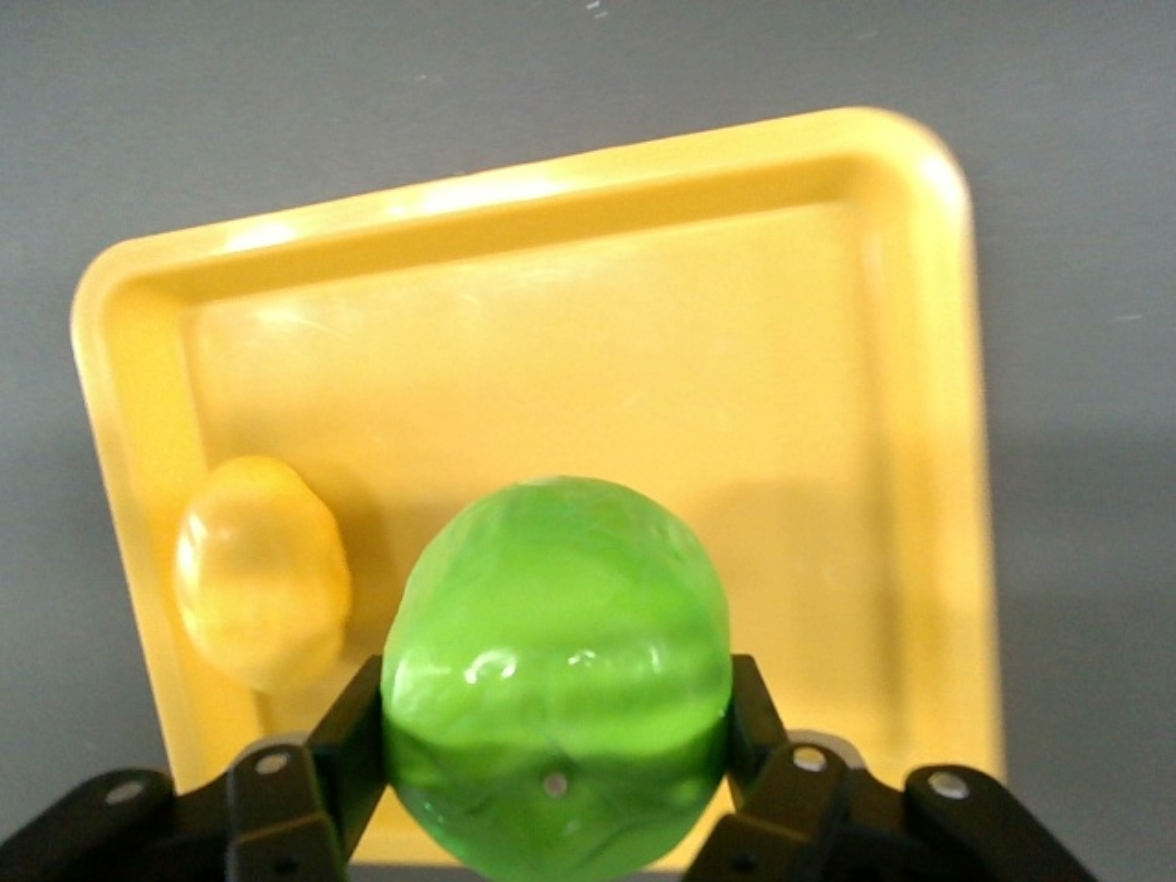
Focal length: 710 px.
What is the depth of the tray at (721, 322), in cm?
26.2
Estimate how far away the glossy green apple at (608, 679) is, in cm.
13.3
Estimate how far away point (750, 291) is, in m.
0.257
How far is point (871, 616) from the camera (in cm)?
26.8
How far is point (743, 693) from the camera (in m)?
0.136
